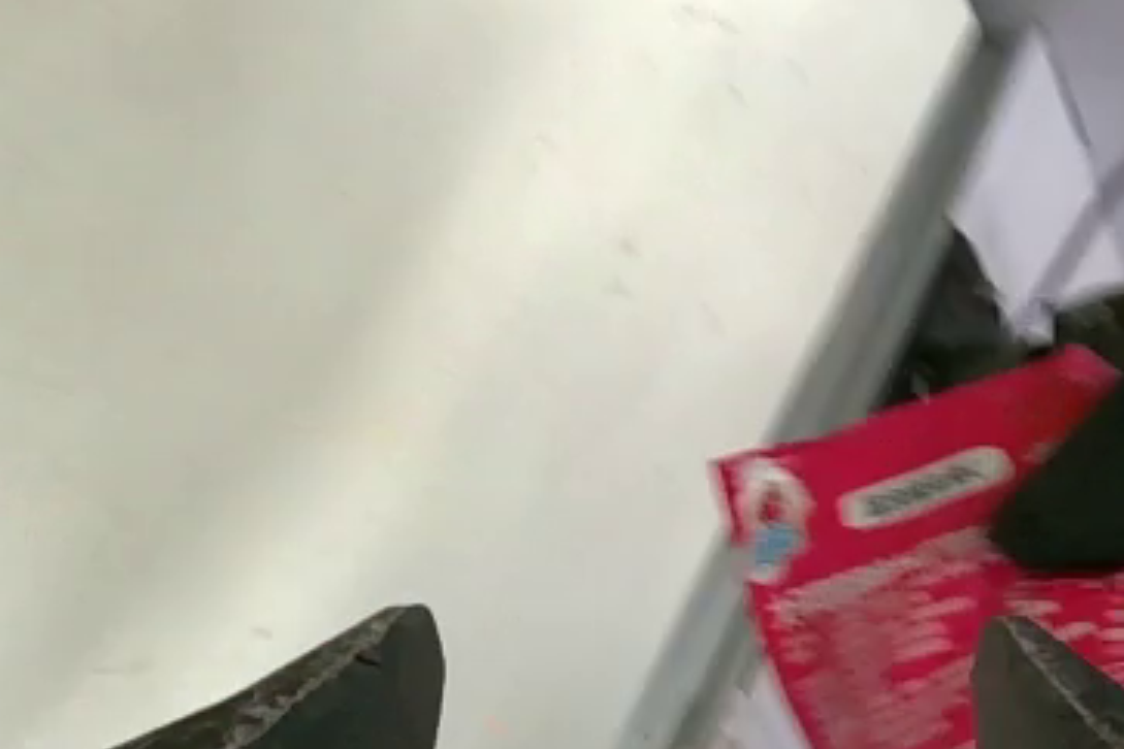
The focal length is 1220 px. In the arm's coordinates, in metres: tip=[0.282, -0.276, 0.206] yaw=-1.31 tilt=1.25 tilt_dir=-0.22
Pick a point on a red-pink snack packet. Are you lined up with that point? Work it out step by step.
Red-pink snack packet: at (880, 577)
Going straight down, the gripper lands at: (17, 640)
Offset right in the picture ≈ 0.063 m
Offset up in the picture ≈ 0.011 m
Picture right, in the arm's axes = (cos(yaw), sin(yaw)) = (cos(-1.31), sin(-1.31)) = (0.258, -0.966)
Picture up, in the arm's axes = (-sin(yaw), cos(yaw)) = (0.966, 0.258)
Move = offset right × picture right + offset up × picture up = 0.063 × (0.258, -0.966) + 0.011 × (0.966, 0.258) = (0.027, -0.058) m
New position = tip + move = (0.282, -0.276) + (0.027, -0.058) = (0.309, -0.334) m
Length of the move = √(0.027² + (-0.058)²) = 0.064 m
Lined up (within 0.02 m)? 0.064 ≥ 0.02, so no
